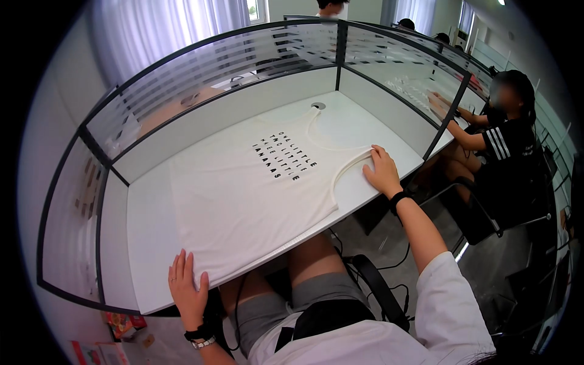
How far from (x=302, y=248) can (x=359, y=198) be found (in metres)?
0.27

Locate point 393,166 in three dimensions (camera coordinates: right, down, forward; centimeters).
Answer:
(25.5, -8.2, 48.0)

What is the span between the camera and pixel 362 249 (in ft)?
3.98

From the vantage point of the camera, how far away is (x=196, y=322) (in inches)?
11.10

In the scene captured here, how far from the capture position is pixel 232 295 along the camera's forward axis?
48.1 cm

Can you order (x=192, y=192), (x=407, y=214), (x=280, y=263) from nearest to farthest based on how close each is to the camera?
1. (x=407, y=214)
2. (x=192, y=192)
3. (x=280, y=263)

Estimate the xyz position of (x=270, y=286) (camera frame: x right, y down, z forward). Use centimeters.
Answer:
(-11.0, 30.7, 57.0)

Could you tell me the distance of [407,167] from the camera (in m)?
0.54

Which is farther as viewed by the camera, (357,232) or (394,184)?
(357,232)

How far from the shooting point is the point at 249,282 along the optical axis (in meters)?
0.53

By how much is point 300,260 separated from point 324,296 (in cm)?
16.1

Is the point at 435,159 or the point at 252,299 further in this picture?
the point at 435,159

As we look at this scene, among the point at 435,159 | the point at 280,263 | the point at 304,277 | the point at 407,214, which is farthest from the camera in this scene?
the point at 435,159

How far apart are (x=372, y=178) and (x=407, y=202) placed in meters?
0.13

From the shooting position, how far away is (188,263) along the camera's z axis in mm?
358

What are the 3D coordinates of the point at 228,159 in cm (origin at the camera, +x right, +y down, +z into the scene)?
(-22.3, -10.8, 52.7)

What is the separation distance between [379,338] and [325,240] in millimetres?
394

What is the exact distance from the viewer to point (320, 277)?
0.51 meters

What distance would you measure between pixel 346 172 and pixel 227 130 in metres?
0.43

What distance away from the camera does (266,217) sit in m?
0.43

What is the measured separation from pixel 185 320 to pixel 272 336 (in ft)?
0.73

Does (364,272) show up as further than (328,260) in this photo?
No

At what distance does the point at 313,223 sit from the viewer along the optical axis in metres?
0.43
